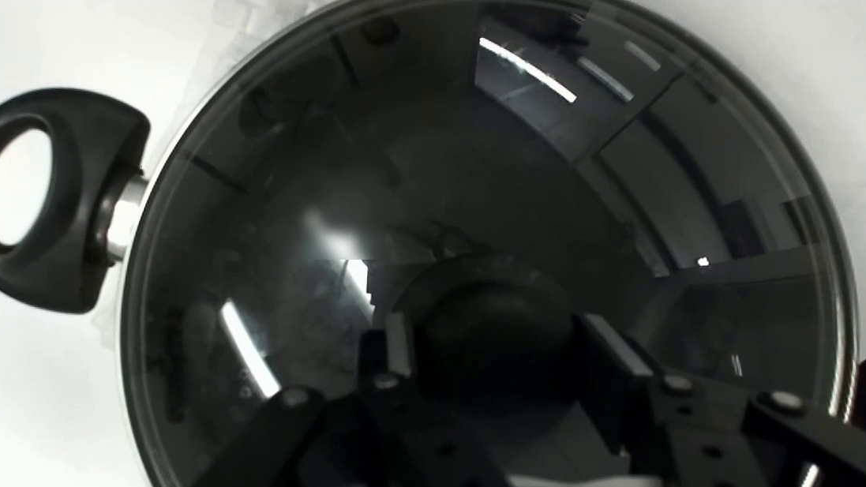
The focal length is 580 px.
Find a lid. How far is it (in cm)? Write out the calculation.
Location: (444, 147)
Endpoints: (129, 262), (833, 217)
Span in the image = sqrt((833 - 129)^2 + (262 - 217)^2) = 705 px
Actual span: about 24.1 cm
Distance from the camera = focal length * actual span / span in the image = 580 * 24.1 / 705 = 19.8 cm
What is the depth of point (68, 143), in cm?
21.5
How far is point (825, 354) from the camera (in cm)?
19.5
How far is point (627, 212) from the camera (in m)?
0.21
